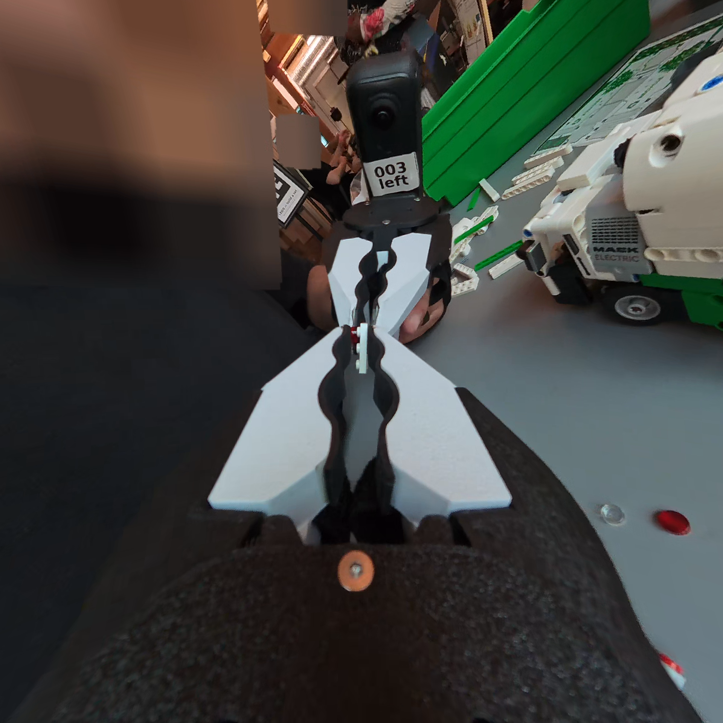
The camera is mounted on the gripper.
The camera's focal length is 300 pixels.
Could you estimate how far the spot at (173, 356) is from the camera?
0.227 m
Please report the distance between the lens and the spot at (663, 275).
0.127 m
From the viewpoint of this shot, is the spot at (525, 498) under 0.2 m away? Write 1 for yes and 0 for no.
1
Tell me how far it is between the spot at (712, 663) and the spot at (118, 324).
0.322 m
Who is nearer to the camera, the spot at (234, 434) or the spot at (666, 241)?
the spot at (234, 434)
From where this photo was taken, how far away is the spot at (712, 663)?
0.090 m
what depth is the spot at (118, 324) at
0.212 m
